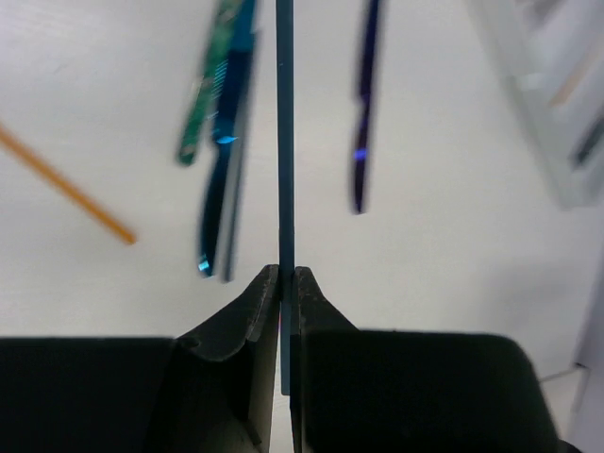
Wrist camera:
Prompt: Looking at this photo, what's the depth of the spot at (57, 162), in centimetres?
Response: The distance from the camera to the spot at (57, 162) is 22.3 cm.

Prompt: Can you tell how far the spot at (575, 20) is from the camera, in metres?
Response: Relative to the camera, the spot at (575, 20) sits at a depth of 0.425 m.

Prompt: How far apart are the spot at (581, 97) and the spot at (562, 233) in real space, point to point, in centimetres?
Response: The straight-line distance between the spot at (581, 97) and the spot at (562, 233) is 18.6 cm.

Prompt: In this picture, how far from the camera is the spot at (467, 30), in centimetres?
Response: From where the picture was taken, the spot at (467, 30) is about 35.7 cm away.

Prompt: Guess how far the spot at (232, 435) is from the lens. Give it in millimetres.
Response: In this image, the depth of the spot at (232, 435) is roughly 73 mm.

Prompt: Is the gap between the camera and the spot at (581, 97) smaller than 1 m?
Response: yep

